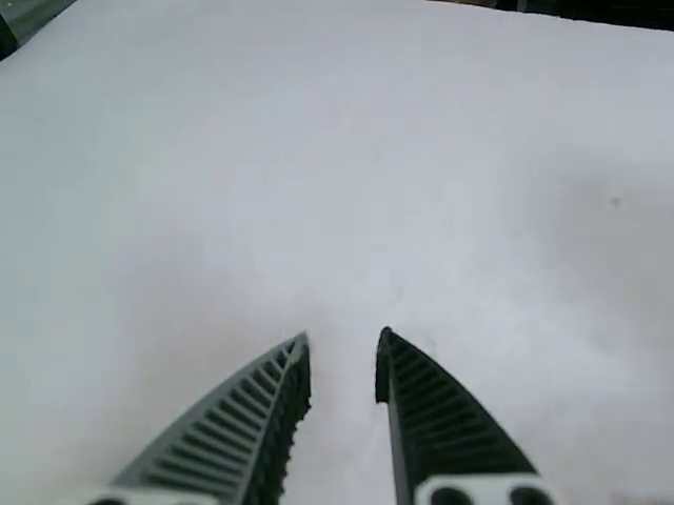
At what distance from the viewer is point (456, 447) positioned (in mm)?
85

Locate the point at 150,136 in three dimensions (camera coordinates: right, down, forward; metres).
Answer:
(-0.117, -0.072, 0.298)

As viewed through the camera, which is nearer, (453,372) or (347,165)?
(453,372)

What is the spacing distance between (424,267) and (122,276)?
0.479 feet

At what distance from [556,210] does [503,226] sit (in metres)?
0.028

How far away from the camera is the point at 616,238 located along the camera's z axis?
220 mm

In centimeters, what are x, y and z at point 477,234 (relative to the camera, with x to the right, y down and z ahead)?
(6.7, -0.9, 22.9)

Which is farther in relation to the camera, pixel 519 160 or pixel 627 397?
pixel 519 160

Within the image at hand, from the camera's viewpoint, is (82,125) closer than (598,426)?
No

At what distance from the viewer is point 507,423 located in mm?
176

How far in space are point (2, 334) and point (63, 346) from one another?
0.033 metres

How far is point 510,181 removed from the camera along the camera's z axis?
24.7cm

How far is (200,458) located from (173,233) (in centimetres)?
18.0

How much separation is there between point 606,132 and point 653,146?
0.080 ft

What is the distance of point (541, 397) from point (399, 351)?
9.2 cm

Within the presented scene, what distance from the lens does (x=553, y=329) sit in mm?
196

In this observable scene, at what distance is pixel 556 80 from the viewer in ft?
0.969

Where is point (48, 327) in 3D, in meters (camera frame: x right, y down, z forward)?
(-0.133, 0.035, 0.220)

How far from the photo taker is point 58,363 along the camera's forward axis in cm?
20.8

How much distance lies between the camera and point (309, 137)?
0.283 m

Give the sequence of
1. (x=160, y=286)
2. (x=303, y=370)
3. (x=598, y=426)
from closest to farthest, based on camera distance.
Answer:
(x=303, y=370)
(x=598, y=426)
(x=160, y=286)

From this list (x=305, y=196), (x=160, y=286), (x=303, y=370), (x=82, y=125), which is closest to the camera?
(x=303, y=370)

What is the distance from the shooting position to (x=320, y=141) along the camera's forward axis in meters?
0.280
